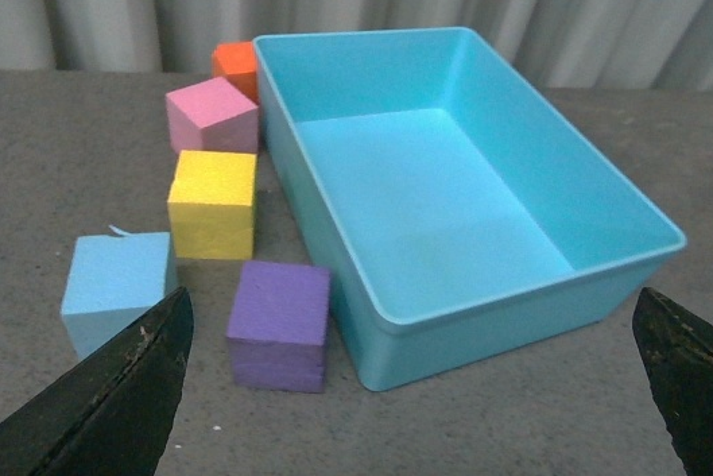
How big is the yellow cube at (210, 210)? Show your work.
True span ≈ 8.1 cm
Edges: (209, 258), (212, 152)
Apparent span = √((212 - 209)² + (258 - 152)²) = 106 px
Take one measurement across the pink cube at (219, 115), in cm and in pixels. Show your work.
True span ≈ 7.8 cm
Edges: (167, 115), (258, 115)
Apparent span = 258 - 167 = 91 px
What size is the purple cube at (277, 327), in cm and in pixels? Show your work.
True span ≈ 7.7 cm
Edges: (273, 387), (283, 264)
Apparent span = √((283 - 273)² + (387 - 264)²) = 123 px
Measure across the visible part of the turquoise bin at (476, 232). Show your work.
True span ≈ 24.0 cm
Edges: (299, 229), (569, 124)
Apparent span = √((569 - 299)² + (229 - 124)²) = 290 px
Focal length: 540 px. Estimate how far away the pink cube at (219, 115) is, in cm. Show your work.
Distance = focal length · true span / apparent span = 540 · 7.8 / 91 = 46.3 cm
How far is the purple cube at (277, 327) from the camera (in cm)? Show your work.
Distance = focal length · true span / apparent span = 540 · 7.7 / 123 = 33.8 cm
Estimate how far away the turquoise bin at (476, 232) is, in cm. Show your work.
Distance = focal length · true span / apparent span = 540 · 24.0 / 290 = 44.7 cm
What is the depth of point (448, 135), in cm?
57.9
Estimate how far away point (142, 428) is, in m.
0.08
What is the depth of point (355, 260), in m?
0.30
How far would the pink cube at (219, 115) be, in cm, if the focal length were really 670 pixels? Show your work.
Distance = focal length · true span / apparent span = 670 · 7.8 / 91 = 57.4 cm
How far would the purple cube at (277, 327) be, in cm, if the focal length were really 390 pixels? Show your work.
Distance = focal length · true span / apparent span = 390 · 7.7 / 123 = 24.4 cm
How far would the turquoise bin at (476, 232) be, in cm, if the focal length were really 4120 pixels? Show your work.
Distance = focal length · true span / apparent span = 4120 · 24.0 / 290 = 341.0 cm
